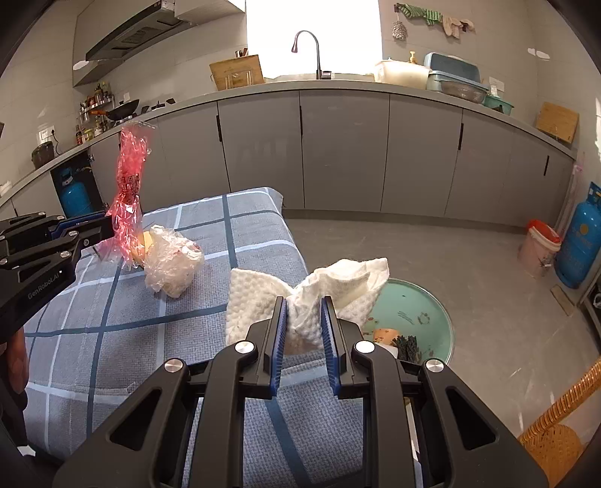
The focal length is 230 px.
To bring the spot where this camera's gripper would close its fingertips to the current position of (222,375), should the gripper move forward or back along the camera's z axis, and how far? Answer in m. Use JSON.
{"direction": "back", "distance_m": 0.068}

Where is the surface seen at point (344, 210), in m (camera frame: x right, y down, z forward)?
(0.241, -0.199, 1.266)

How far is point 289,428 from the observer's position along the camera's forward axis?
14.1 centimetres

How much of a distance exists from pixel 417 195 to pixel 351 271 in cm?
122.3

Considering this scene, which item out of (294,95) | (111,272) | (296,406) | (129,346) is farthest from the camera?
(294,95)

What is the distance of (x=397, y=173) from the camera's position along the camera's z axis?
1088 millimetres

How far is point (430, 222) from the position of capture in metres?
1.221

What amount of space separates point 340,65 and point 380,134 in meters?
0.732

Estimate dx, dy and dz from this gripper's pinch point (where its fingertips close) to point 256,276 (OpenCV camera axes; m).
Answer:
(-0.027, -0.019, 0.002)

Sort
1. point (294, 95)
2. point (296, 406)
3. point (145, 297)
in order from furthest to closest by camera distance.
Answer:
point (294, 95) > point (145, 297) > point (296, 406)

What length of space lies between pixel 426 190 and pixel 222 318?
1.225 meters

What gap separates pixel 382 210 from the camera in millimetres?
1230

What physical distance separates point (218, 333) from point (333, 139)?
1047 mm

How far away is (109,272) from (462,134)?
4.740ft

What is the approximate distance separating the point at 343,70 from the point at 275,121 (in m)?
0.747

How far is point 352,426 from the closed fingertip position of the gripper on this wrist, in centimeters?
11.3

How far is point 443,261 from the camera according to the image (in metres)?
1.007

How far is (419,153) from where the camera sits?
0.997 m

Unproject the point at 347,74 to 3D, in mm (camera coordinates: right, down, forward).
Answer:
(316, -1169, 1240)

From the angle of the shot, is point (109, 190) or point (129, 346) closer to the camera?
point (129, 346)

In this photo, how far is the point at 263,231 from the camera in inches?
14.77

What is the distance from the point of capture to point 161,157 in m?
1.181

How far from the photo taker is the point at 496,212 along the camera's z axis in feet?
3.557

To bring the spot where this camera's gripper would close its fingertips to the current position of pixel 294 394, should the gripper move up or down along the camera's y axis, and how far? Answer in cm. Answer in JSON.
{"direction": "down", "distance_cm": 8.7}

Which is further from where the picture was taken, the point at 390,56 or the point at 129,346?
the point at 390,56

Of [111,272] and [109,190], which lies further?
[109,190]

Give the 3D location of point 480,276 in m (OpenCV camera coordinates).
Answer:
(0.892, 0.146, 0.895)
